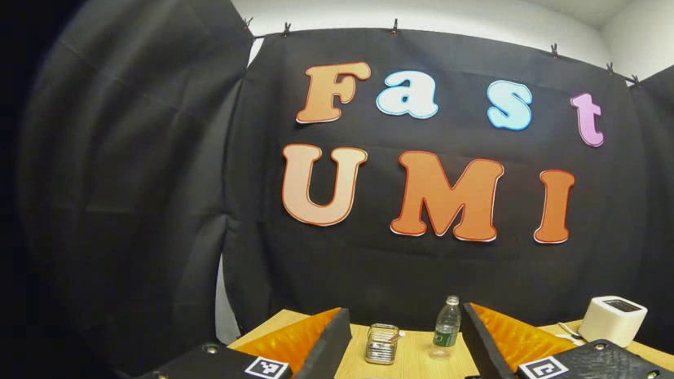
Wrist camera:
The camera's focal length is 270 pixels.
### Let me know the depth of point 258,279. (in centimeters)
roughly 99.5 centimeters

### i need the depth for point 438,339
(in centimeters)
roughly 53.7 centimeters

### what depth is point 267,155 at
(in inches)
roughly 40.1 inches

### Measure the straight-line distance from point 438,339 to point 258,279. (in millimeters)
roughly 737 millimeters

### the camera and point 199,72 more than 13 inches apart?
yes

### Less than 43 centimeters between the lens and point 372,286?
no

